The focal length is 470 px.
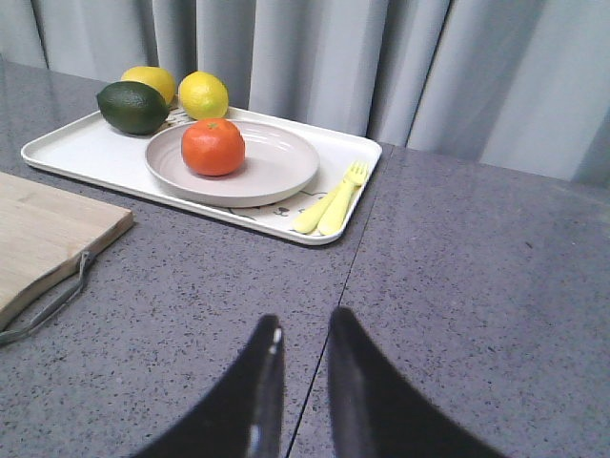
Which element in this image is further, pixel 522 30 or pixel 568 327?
pixel 522 30

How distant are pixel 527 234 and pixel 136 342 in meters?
0.41

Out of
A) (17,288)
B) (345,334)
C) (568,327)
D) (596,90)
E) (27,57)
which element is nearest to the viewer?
(345,334)

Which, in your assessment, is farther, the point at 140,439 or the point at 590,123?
the point at 590,123

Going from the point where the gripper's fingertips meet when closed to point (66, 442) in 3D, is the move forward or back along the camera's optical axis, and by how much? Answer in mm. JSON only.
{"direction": "forward", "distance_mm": 156}

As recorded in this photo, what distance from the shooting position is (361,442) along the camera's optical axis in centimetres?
6.5

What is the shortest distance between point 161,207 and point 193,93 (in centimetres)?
21.2

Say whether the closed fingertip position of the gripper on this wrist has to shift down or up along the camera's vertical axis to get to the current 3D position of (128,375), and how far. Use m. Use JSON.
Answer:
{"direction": "down", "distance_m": 0.072}

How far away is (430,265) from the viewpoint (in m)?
0.45

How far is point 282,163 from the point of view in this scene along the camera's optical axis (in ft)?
1.94

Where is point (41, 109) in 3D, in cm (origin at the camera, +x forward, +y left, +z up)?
(65.9, 36.2, 15.1)

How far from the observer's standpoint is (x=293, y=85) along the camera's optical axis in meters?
0.72

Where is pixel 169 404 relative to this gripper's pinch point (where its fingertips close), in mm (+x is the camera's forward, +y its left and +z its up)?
(182, 87, -85)

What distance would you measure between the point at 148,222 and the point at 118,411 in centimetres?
20.8

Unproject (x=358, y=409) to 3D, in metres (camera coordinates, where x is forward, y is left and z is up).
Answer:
(0.073, -0.009, -0.030)

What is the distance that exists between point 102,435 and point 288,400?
11.3cm

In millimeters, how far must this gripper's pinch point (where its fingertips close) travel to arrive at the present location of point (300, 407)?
210

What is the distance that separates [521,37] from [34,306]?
1.999ft

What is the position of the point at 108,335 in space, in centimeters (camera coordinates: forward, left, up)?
(34.0, 13.9, -8.4)

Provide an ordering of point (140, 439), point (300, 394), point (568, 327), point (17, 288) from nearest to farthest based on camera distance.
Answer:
point (140, 439)
point (300, 394)
point (17, 288)
point (568, 327)

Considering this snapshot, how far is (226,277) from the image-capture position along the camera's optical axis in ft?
1.32

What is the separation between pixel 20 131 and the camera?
59.9 cm

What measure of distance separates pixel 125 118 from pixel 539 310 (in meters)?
0.50

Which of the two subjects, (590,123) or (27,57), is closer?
(590,123)

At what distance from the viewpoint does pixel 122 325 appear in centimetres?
34.8

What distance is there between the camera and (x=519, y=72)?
618 mm

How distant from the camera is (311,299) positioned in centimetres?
39.1
